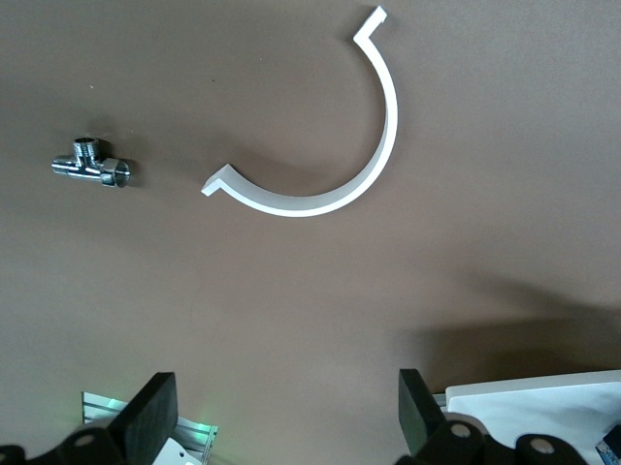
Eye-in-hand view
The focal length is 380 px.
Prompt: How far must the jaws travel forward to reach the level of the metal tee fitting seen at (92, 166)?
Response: 165 mm

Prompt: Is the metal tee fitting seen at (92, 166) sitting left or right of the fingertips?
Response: left

